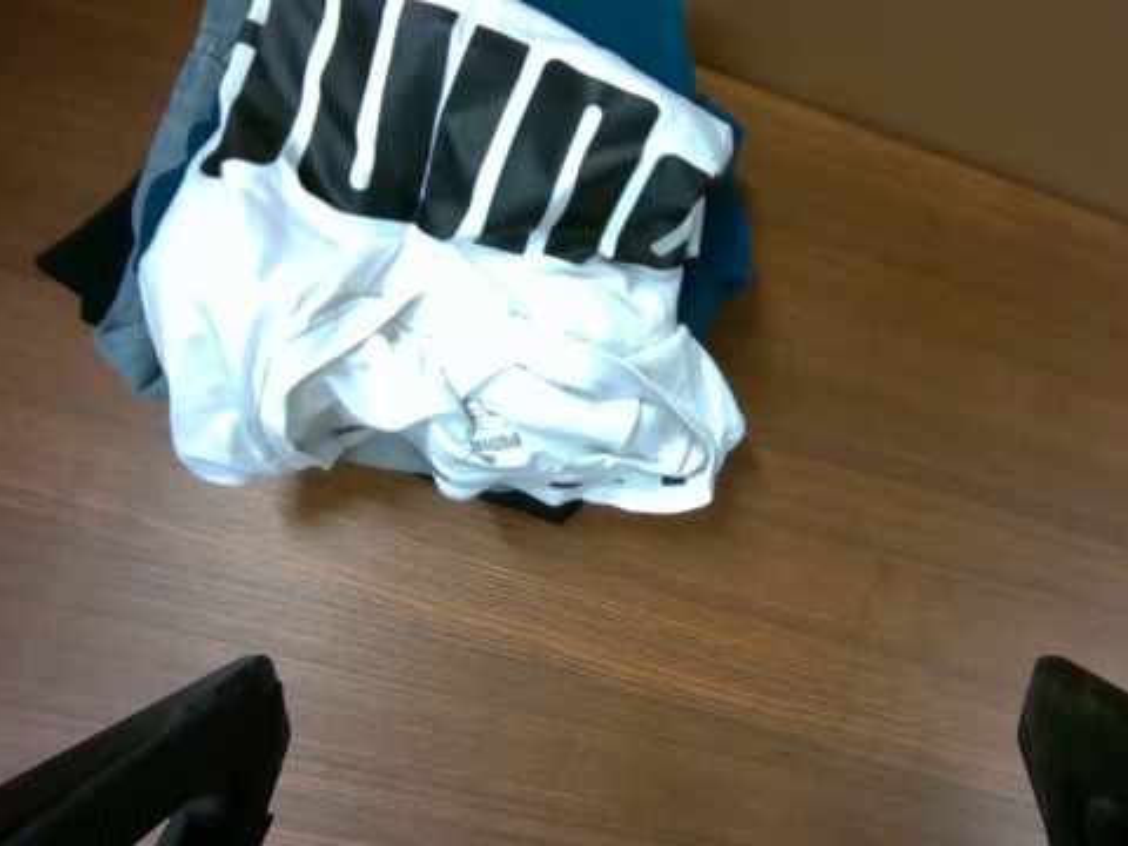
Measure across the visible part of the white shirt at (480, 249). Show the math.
True size ≈ 21.1 cm
Edges: (156, 228), (681, 263)
Size in the image = √((681 - 156)² + (263 - 228)²) = 526 px
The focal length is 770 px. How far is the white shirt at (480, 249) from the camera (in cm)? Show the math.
Depth = focal length × true size / size in the image = 770 × 21.1 / 526 = 30.9 cm
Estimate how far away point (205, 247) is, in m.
0.284
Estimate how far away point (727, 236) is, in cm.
36.7
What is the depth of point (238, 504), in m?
0.369
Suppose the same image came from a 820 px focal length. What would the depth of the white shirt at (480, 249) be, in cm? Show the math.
Depth = focal length × true size / size in the image = 820 × 21.1 / 526 = 32.9 cm
